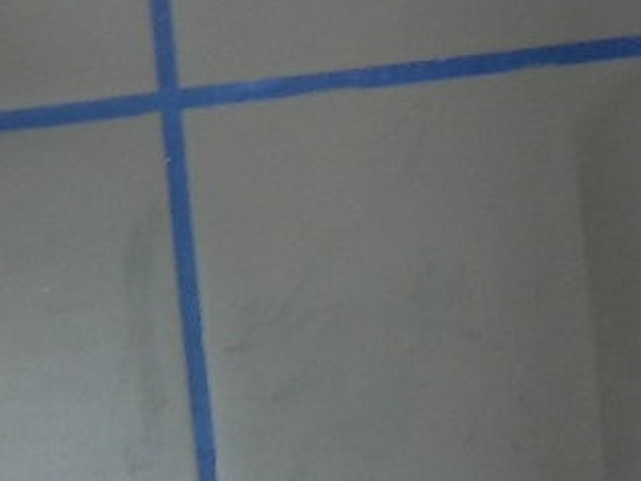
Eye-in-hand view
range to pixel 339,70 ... 17.4 inches.
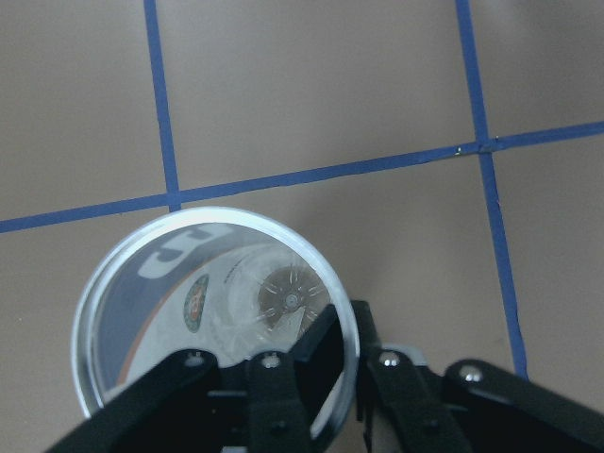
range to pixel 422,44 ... 13.4 inches.
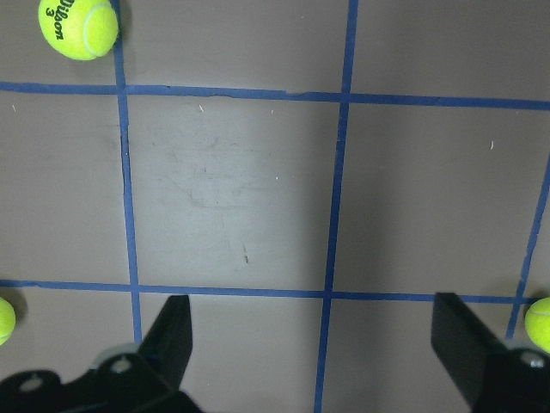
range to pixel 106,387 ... 3.6 inches.
